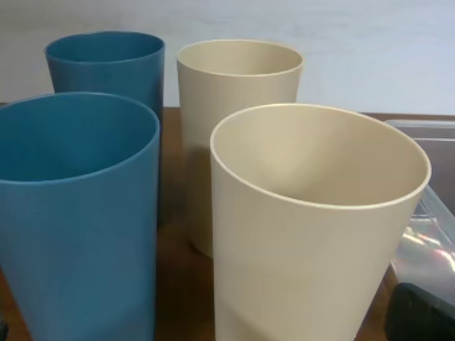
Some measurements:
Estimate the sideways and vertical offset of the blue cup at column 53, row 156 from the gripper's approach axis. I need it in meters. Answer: Left by 0.082 meters and down by 0.024 meters.
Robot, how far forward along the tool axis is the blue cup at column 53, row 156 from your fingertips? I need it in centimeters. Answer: About 13.7 centimeters.
